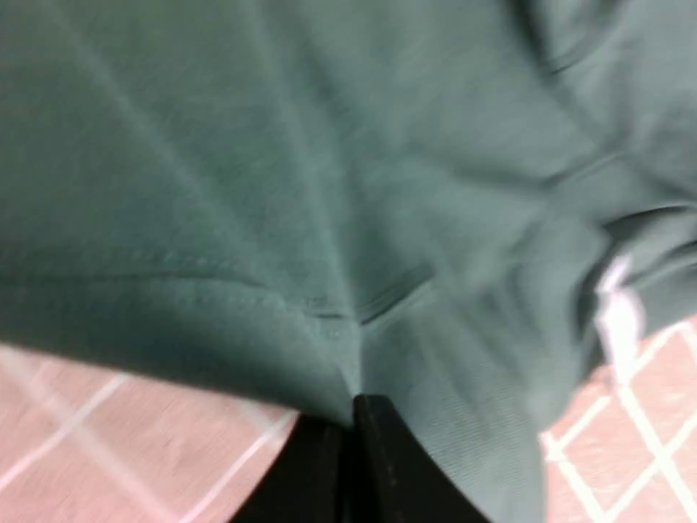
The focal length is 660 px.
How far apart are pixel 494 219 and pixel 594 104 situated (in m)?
0.059

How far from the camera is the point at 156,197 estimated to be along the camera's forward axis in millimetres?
210

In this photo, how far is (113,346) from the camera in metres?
0.207

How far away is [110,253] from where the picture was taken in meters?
0.204

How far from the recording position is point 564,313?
27.4cm

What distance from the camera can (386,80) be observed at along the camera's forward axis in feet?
0.746

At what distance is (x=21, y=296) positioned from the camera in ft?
0.638

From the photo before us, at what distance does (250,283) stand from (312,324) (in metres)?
0.028

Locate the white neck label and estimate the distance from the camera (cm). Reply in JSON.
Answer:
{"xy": [620, 319], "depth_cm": 28.6}

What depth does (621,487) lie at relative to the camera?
300 mm

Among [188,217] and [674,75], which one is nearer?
[188,217]

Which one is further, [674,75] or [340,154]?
[674,75]

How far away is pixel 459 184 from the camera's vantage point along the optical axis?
9.82 inches

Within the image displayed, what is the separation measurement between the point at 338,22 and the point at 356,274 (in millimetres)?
86

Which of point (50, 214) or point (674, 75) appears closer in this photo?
point (50, 214)

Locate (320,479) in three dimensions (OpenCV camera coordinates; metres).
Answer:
(-0.004, 0.029, 0.086)

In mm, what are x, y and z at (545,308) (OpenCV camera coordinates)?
(79, 19, 269)

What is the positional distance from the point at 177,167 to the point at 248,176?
0.077ft
